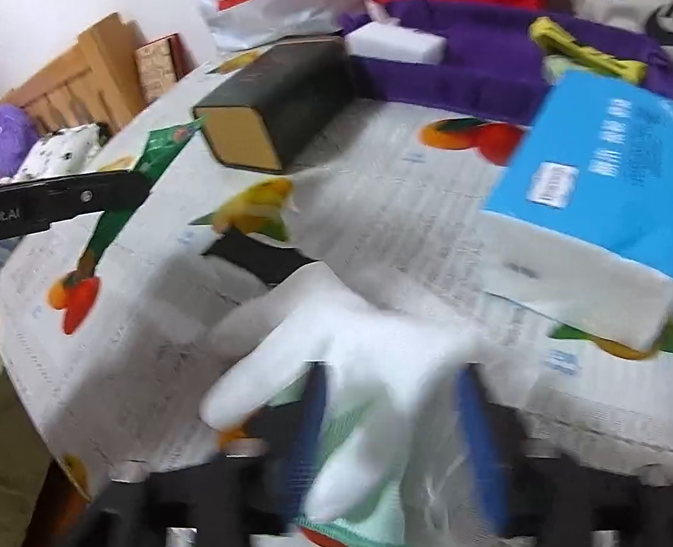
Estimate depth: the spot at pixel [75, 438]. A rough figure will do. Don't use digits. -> Nineteen centimetres.
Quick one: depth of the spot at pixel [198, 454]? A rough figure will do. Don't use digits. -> Seventeen centimetres.
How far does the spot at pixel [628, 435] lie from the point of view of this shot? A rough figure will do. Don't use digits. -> Twelve centimetres.
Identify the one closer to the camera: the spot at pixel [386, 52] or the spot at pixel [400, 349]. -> The spot at pixel [400, 349].
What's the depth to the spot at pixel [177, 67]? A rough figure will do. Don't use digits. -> Eighty-one centimetres.
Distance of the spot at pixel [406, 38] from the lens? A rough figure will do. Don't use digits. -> Thirty-one centimetres.
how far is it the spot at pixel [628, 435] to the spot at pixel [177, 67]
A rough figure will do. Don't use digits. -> One hundred three centimetres.
